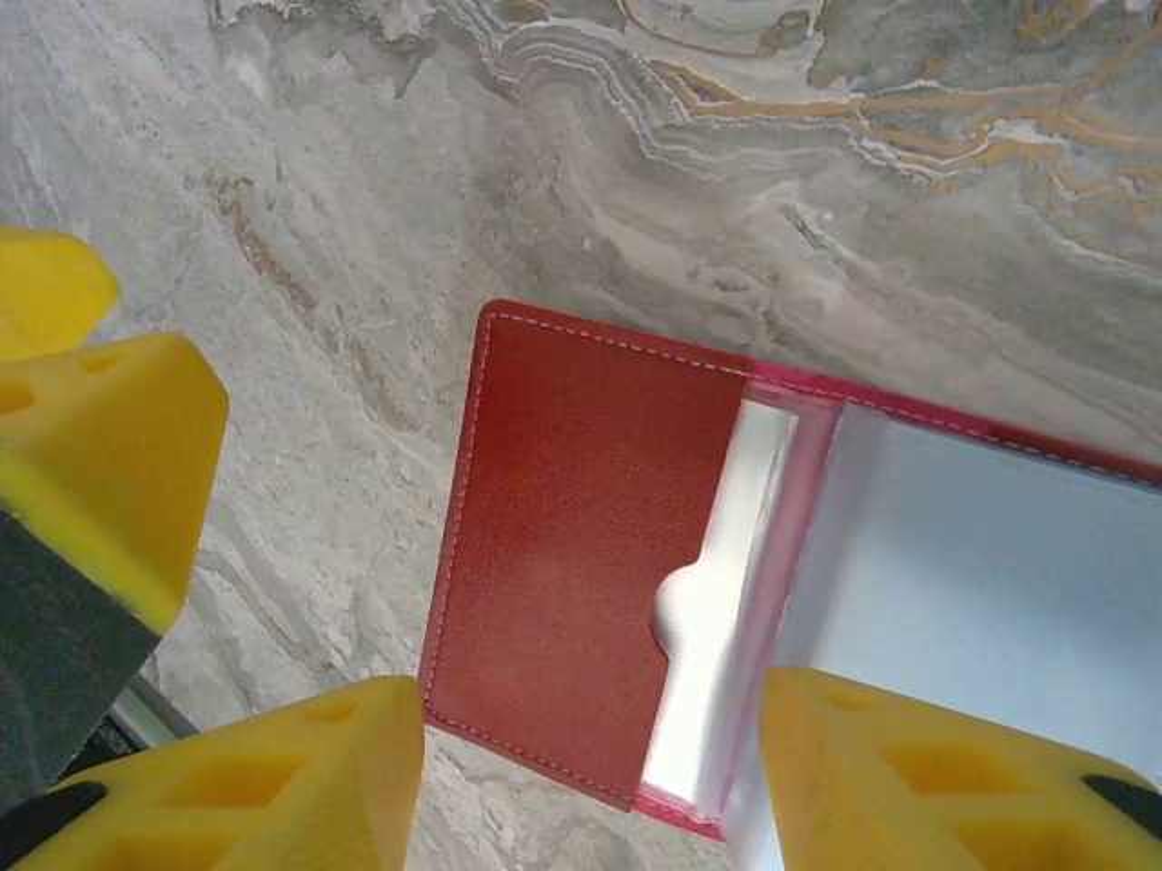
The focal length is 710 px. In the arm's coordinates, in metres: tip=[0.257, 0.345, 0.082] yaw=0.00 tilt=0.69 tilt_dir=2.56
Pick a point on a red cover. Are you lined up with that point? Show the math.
Red cover: pixel (594, 436)
Going straight down, the gripper lands at: (763, 586)
Offset right in the picture ~ -0.034 m
Offset up in the picture ~ 0.030 m
Picture right, in the arm's axes = (cos(yaw), sin(yaw)) = (cos(0.00), sin(0.00)) = (1.000, 0.000)
Picture up, in the arm's axes = (-sin(yaw), cos(yaw)) = (0.000, 1.000)
Move = offset right * picture right + offset up * picture up = -0.034 * (1.000, 0.000) + 0.030 * (0.000, 1.000) = (-0.034, 0.030) m
Target = tip + move = (0.257, 0.345) + (-0.034, 0.030) = (0.223, 0.375) m
Distance to move = sqrt((-0.034)**2 + 0.030**2) = 0.045 m
Lined up (within 0.02 m)? 0.045 >= 0.02, so no
